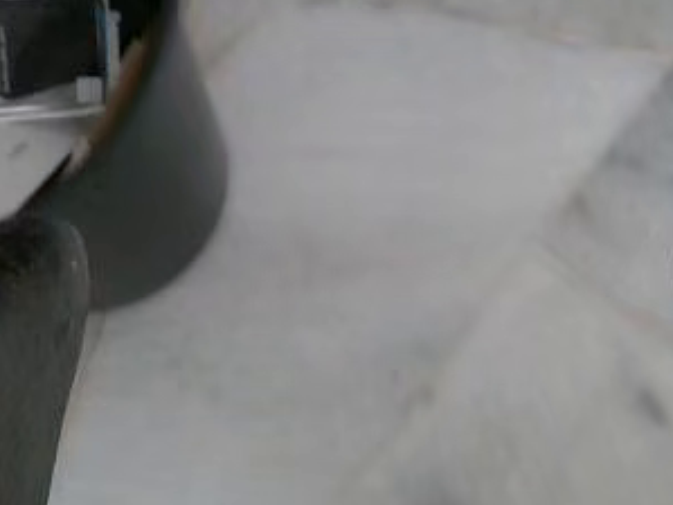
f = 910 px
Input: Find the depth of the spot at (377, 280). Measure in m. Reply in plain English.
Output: The z-distance from the camera to the spot at (377, 280) is 0.756 meters.
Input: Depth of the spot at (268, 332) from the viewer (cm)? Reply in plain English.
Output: The spot at (268, 332) lies at roughly 75.2 centimeters from the camera.
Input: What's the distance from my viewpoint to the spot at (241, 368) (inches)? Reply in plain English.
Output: Along the camera's viewing axis, the spot at (241, 368) is 29.4 inches out.
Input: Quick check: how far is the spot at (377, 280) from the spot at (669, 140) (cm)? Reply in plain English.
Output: Between the spot at (377, 280) and the spot at (669, 140), the distance is 26.2 centimeters.
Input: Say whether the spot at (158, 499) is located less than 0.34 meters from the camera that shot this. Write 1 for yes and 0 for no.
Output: 0
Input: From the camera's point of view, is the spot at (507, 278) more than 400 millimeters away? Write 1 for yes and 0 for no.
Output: 1
